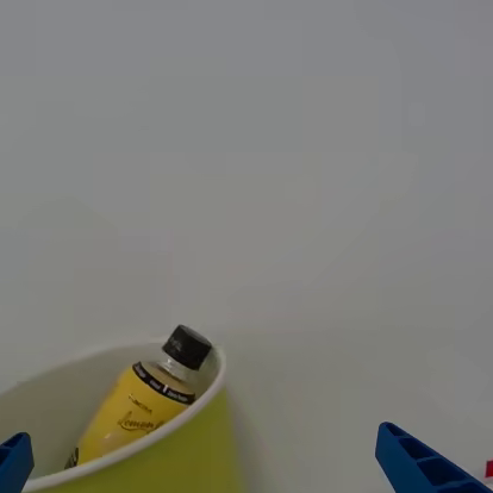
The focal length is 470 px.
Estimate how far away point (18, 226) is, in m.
0.378
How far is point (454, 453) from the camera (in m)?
0.455
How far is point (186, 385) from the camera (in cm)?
32.9
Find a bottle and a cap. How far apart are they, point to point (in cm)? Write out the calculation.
Bottle: pixel (142, 398), depth ≈ 31.7 cm
Cap: pixel (183, 345), depth ≈ 33.2 cm
Offset in the image plane ≈ 4.4 cm
Depth offset = 33.2 − 31.7 = 1.5 cm
Total distance = √(offset in the image plane² + depth offset²) = √(4.4² + 1.5²) = 4.6 cm
